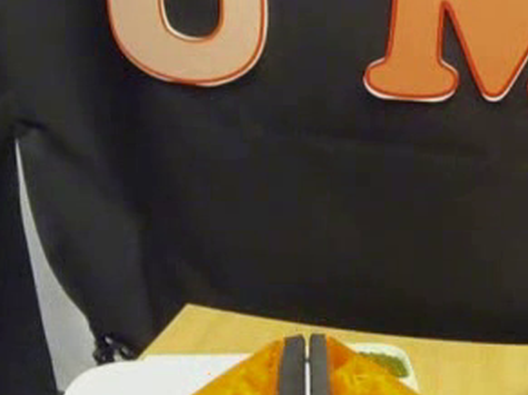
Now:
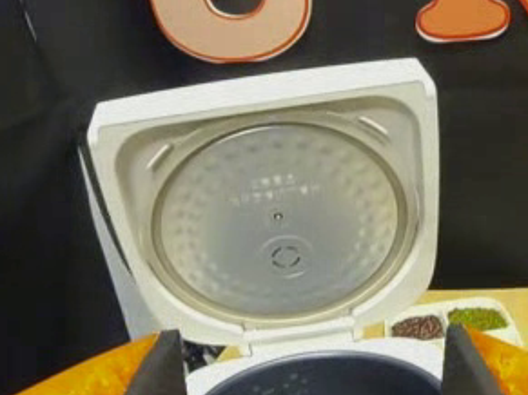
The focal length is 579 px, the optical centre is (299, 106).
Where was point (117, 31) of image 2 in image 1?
[71, 32]
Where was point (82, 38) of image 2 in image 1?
[35, 34]
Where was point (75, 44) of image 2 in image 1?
[27, 38]
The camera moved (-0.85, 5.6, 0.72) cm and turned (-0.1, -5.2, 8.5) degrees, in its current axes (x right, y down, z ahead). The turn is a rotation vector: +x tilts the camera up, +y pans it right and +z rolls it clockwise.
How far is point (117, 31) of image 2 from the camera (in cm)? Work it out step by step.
Match in image 1: (71, 32)
Lens distortion: too large to triangulate
Depth ≈ 98.3 cm
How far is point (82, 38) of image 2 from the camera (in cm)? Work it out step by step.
Match in image 1: (35, 34)
Lens distortion: too large to triangulate
Depth ≈ 98.6 cm
